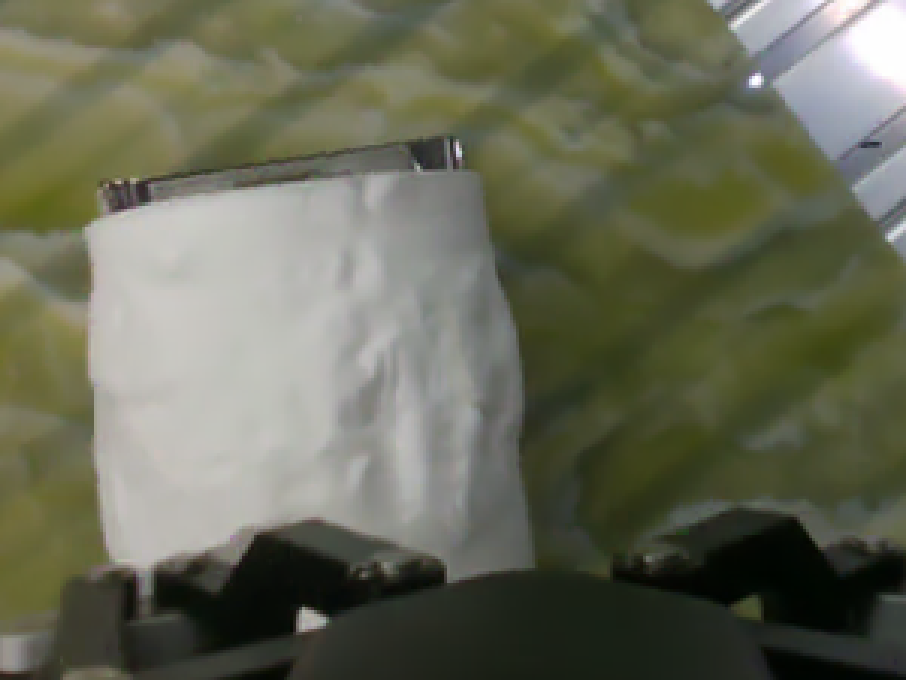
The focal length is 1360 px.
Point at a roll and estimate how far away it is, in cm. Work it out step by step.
Position in the image: (303, 385)
Endpoints: (92, 380), (517, 352)
Size in pixels = √((517 - 92)² + (380 - 352)²) = 426 px
Actual size ≈ 9.6 cm
Depth = focal length × actual size / size in pixels = 1360 × 9.6 / 426 = 30.6 cm
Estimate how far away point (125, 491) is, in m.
0.299
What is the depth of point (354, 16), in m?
0.408
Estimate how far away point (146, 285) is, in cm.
29.5
